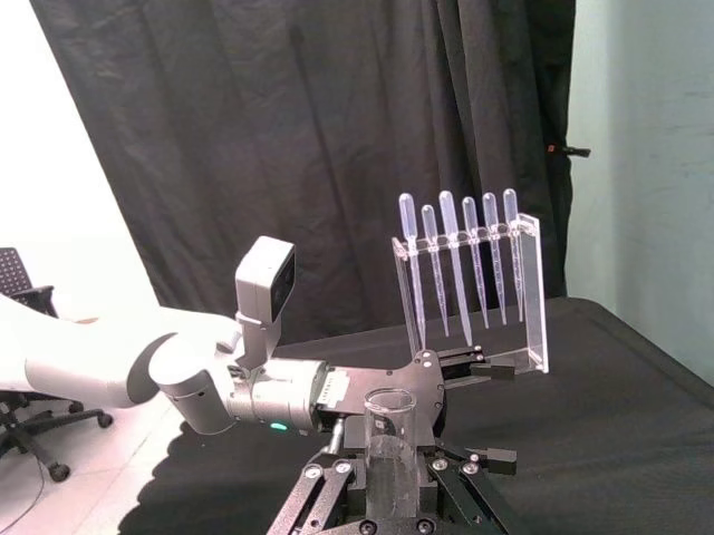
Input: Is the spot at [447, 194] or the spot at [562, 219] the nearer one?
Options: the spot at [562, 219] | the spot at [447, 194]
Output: the spot at [447, 194]
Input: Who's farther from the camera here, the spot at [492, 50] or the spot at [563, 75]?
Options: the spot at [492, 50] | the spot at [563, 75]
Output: the spot at [563, 75]
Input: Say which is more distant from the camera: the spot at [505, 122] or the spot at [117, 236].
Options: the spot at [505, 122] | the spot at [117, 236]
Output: the spot at [117, 236]
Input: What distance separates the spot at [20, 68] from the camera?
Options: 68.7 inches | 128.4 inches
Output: 68.7 inches
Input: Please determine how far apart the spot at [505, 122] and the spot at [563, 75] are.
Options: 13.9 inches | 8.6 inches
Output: 13.9 inches
